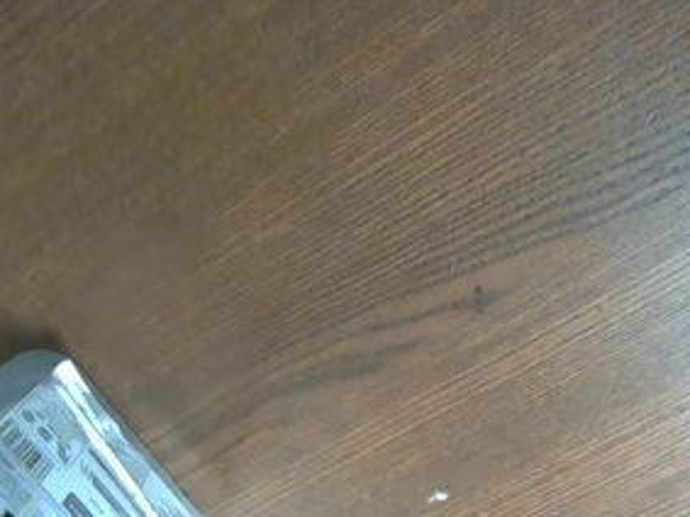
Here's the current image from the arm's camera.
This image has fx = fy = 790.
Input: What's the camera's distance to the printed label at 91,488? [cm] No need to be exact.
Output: 28 cm
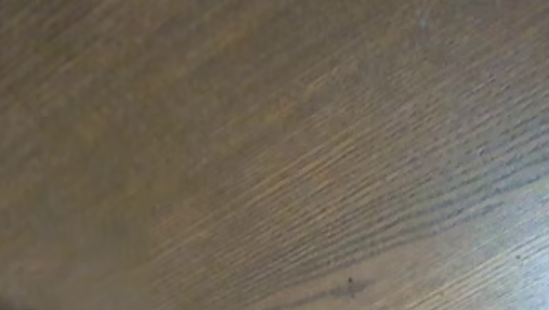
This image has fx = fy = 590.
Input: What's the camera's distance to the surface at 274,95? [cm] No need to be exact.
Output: 28 cm
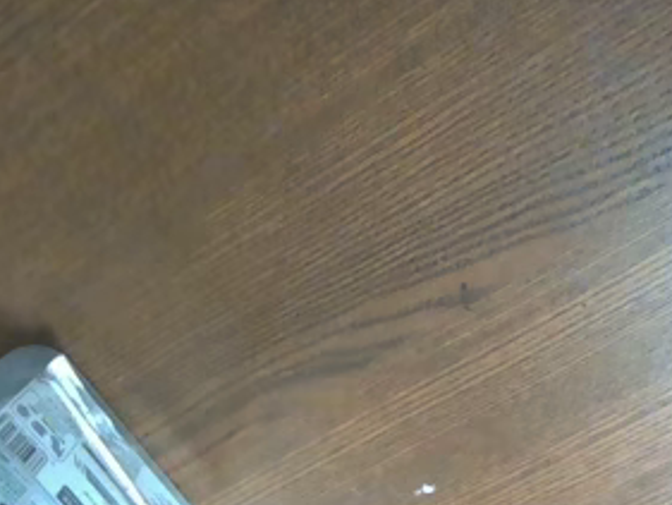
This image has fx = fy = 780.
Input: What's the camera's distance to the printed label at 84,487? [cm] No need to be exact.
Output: 28 cm
